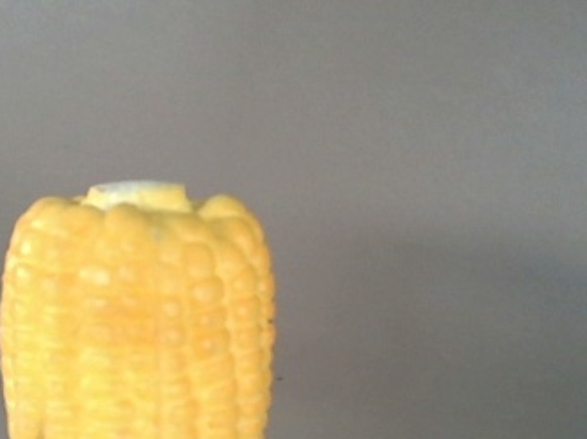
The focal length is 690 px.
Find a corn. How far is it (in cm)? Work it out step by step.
Pixel: (139, 304)
Edges: (9, 431), (264, 431)
Size in the image = 264 - 9 = 255 px
Physical size ~ 4.6 cm
Distance from the camera = focal length * physical size / size in the image = 690 * 4.6 / 255 = 12.4 cm
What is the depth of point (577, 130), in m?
0.414
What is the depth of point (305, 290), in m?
0.455
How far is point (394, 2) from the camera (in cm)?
40.7
